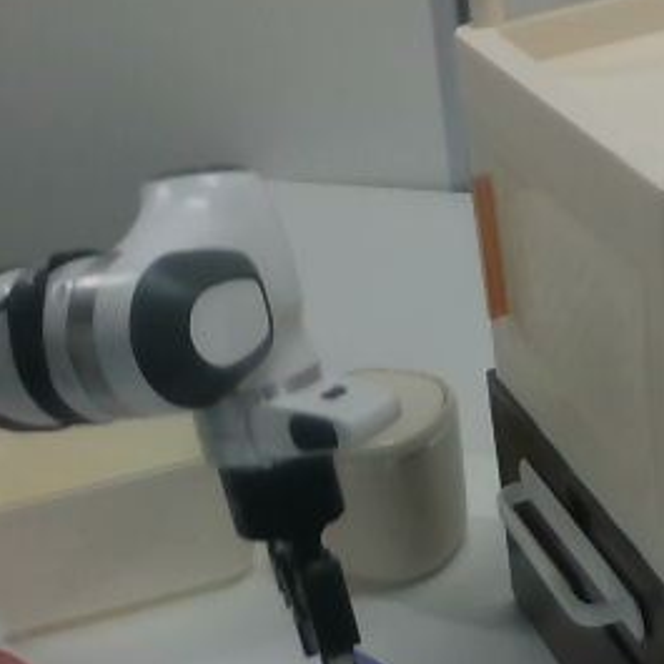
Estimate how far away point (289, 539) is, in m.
0.96
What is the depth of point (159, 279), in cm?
82.6
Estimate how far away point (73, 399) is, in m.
0.86
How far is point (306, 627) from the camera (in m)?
0.97
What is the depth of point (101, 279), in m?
0.84
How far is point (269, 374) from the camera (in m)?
0.92
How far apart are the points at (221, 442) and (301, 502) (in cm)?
6.3
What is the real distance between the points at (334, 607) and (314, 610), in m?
0.01
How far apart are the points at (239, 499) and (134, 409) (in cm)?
12.3
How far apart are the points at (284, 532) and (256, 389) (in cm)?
9.5
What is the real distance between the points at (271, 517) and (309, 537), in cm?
2.7
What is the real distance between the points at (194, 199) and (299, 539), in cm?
22.0
